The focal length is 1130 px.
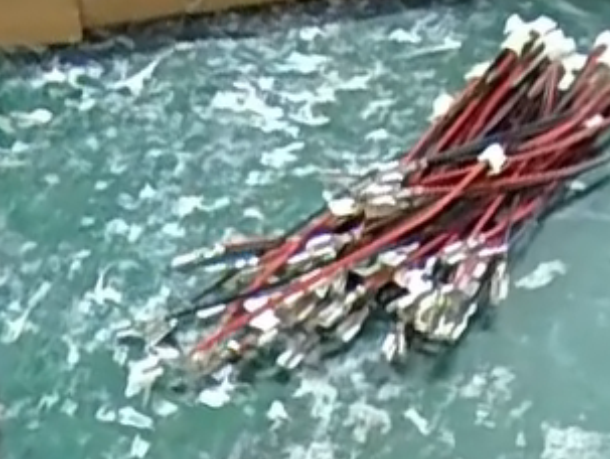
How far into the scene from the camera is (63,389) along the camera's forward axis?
0.336 meters

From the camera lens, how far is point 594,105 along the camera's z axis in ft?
1.303

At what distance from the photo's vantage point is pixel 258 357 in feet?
1.118

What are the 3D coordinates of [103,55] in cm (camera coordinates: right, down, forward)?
(-7.5, -6.5, 43.3)

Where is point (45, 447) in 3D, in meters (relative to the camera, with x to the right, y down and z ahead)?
(-0.072, 0.061, 0.323)

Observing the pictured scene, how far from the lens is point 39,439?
0.325m

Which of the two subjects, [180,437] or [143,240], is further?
[143,240]

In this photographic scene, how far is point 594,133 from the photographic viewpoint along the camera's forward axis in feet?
1.293

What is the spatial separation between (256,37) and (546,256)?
0.145 m

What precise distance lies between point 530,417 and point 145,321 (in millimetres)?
119

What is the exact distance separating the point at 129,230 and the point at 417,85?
12.2 centimetres

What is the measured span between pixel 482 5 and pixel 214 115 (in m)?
0.123

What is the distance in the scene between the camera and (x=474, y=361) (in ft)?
1.124

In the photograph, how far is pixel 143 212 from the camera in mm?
381

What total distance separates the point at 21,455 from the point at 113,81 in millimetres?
154

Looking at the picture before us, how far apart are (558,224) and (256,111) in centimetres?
11.6

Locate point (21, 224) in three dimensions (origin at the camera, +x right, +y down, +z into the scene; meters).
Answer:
(-0.091, -0.002, 0.378)

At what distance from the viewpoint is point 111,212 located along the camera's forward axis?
1.245 ft

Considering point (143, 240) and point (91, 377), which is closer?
point (91, 377)

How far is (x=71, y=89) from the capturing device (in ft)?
1.376
